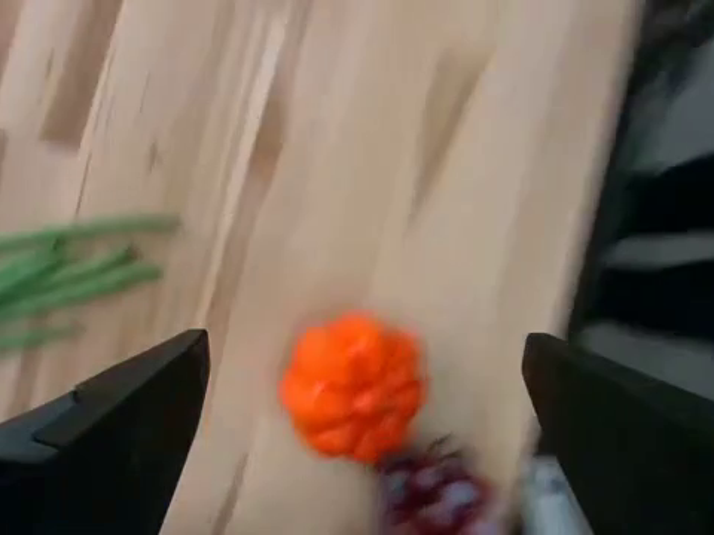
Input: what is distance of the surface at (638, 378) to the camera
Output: 86 millimetres
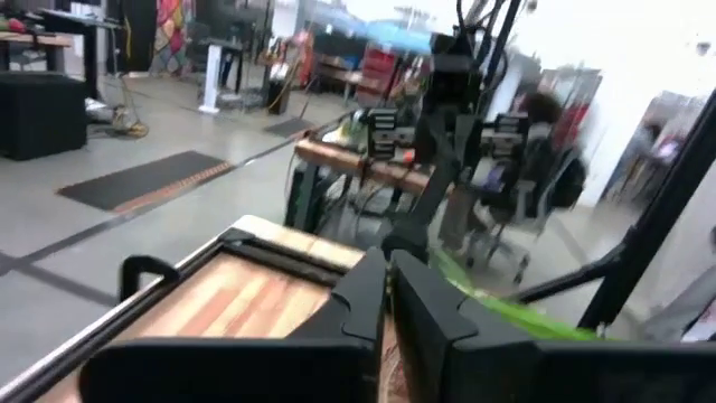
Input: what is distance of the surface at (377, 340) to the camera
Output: 62 millimetres
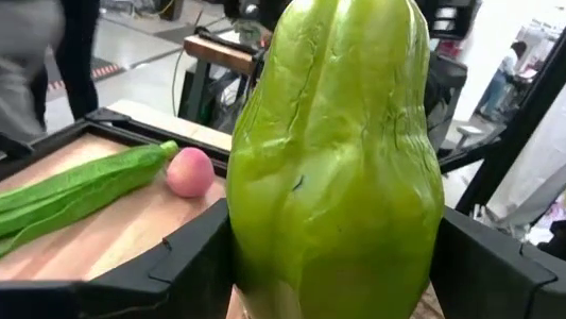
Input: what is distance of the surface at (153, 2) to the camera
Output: 5364 millimetres
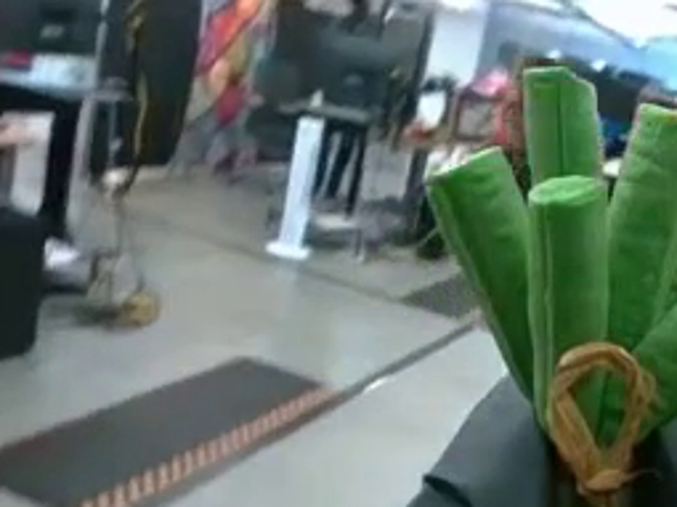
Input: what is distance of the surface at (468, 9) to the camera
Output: 5863 millimetres
